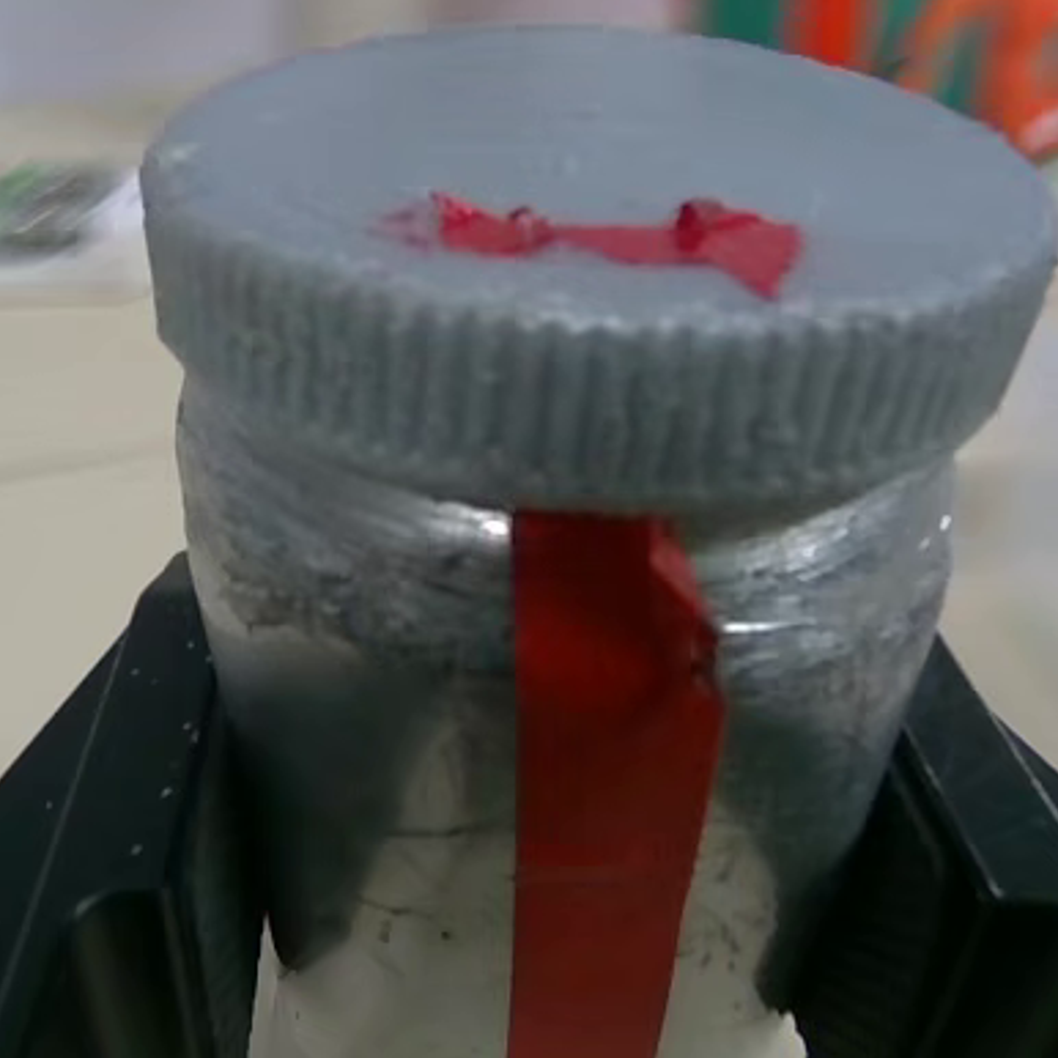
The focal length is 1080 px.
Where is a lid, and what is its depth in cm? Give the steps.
Position in the image: (601, 250)
Endpoints: (154, 268), (1051, 268)
Size in pixels = 1051 - 154 = 897 px
Physical size ≈ 4.7 cm
Depth = focal length × physical size / size in pixels = 1080 × 4.7 / 897 = 5.7 cm
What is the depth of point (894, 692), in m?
0.060
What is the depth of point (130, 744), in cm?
6.5
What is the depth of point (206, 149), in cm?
6.0
